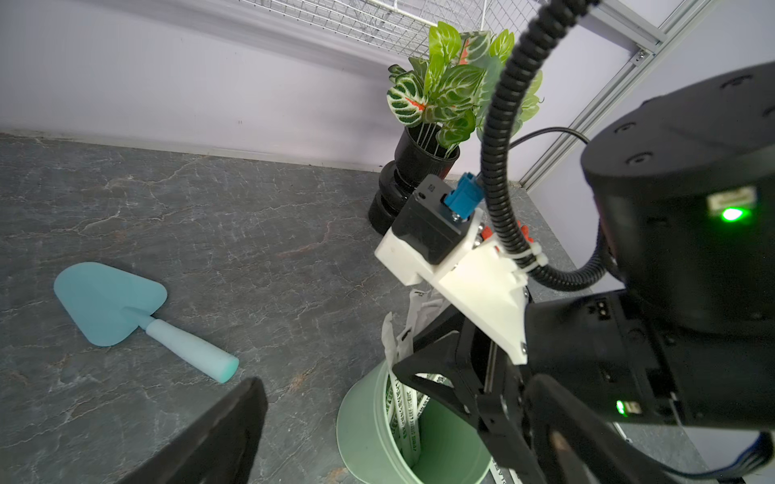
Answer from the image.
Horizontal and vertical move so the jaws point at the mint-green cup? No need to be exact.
Left by 1 cm, then down by 16 cm
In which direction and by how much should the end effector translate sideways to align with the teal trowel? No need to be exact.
Left by 31 cm
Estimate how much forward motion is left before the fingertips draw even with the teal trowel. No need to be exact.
18 cm
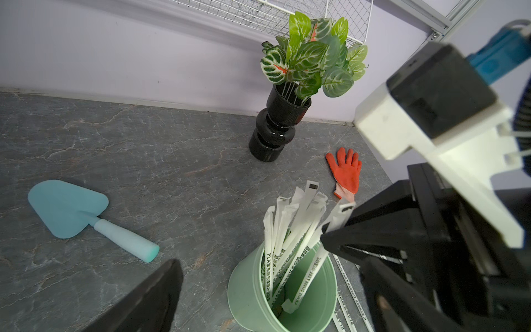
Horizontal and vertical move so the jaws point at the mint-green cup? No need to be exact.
Right by 5 cm, then down by 18 cm
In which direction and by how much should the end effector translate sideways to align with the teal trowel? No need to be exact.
Left by 31 cm
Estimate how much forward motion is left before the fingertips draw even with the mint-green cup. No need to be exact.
7 cm
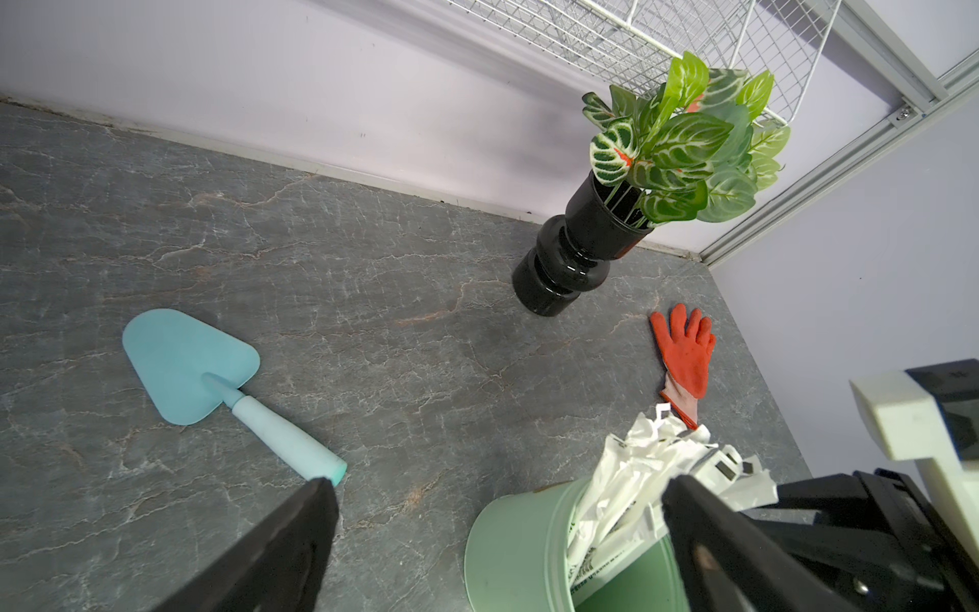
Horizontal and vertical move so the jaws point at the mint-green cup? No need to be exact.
Right by 1 cm, then down by 17 cm
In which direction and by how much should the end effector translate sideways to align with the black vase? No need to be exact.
Right by 10 cm
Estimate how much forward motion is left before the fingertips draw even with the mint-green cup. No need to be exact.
7 cm
